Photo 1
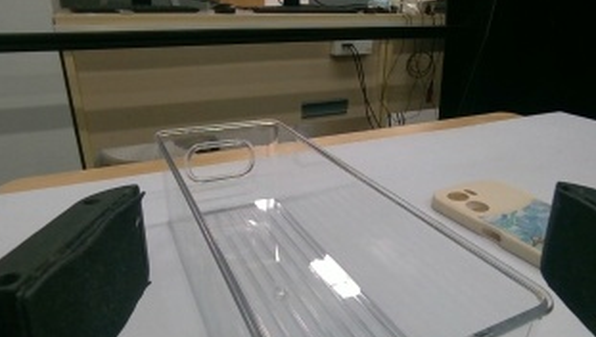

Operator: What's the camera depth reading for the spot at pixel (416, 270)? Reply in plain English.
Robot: It's roughly 20.7 centimetres from the lens.
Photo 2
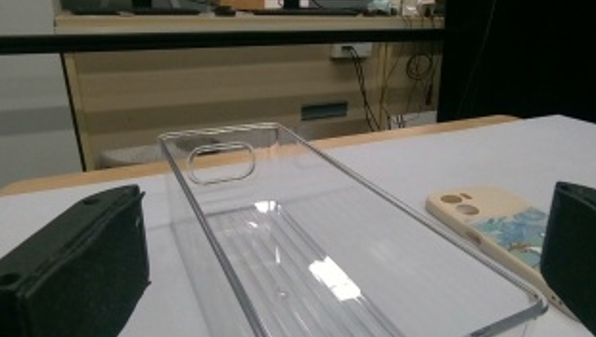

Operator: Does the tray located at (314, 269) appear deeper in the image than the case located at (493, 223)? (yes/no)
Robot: no
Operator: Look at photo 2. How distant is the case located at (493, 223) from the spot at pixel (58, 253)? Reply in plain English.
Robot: My estimate is 32.1 centimetres.
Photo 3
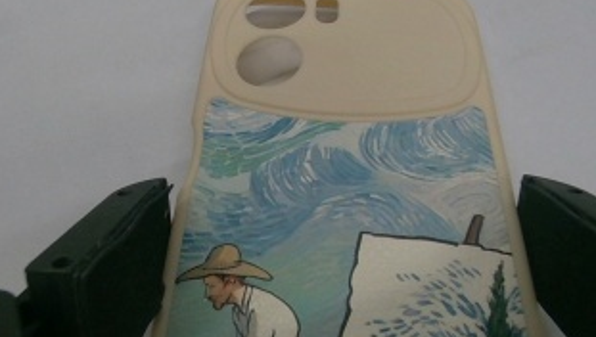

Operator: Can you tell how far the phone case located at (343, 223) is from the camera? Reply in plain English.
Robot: Roughly 8.1 centimetres.
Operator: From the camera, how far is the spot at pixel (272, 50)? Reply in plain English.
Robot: Around 10.5 centimetres.
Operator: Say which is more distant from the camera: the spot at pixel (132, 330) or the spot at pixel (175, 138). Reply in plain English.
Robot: Looks like the spot at pixel (175, 138).
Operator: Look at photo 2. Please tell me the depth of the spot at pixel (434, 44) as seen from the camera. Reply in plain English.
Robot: About 184.6 centimetres from the camera.
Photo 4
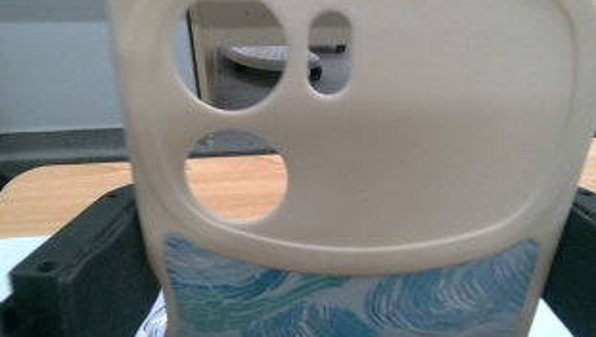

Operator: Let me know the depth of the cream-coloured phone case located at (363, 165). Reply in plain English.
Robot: Depth: 7.1 centimetres.
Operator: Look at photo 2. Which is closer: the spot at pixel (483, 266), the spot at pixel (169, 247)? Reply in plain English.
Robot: The spot at pixel (483, 266) is nearer the lens.
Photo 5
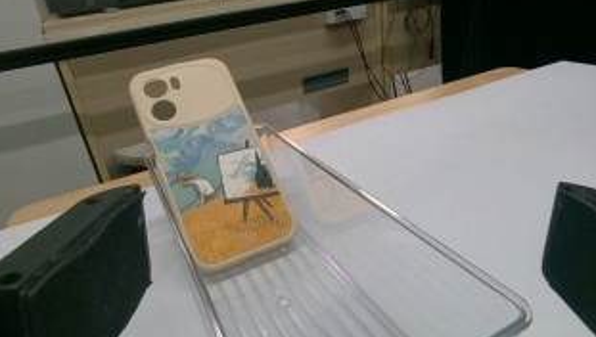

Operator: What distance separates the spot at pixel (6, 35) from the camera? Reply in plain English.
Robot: Maybe 114.4 centimetres.
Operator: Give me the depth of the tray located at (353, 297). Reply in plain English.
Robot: Roughly 25.6 centimetres.
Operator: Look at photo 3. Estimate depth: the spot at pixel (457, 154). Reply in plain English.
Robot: Roughly 8.9 centimetres.
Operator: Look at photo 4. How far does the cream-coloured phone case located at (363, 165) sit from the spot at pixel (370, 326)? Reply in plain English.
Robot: I'd say 3.4 centimetres.
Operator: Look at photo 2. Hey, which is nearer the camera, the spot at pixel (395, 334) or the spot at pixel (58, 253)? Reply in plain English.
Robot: The spot at pixel (58, 253), I think.
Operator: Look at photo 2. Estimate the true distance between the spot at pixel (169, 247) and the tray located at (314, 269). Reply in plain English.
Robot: ~11.6 centimetres
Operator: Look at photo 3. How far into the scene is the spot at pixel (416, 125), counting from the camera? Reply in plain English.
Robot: Depth: 9.3 centimetres.
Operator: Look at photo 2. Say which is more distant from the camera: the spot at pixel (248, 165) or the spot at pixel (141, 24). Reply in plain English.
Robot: The spot at pixel (141, 24) is deeper.
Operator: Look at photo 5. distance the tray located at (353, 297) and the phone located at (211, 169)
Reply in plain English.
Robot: roughly 13.6 centimetres
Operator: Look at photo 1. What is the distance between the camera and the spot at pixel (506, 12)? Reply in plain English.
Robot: Depth: 138.0 centimetres.
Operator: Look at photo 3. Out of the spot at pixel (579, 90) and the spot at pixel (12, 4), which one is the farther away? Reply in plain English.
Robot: That's the spot at pixel (12, 4).
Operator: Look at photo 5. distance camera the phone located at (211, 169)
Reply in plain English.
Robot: Roughly 30.6 centimetres.
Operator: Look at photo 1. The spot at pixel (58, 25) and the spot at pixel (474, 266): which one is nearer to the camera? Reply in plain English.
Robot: Looks like the spot at pixel (474, 266).
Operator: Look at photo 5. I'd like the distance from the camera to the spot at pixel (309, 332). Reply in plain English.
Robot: It's 23.6 centimetres away.
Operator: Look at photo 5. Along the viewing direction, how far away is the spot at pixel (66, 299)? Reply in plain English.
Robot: It's about 6.3 centimetres away.
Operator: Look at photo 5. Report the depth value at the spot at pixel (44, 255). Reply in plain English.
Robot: I'd say 6.3 centimetres.
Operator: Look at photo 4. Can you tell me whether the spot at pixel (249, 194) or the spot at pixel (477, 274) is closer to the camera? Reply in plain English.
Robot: Closer: the spot at pixel (477, 274)
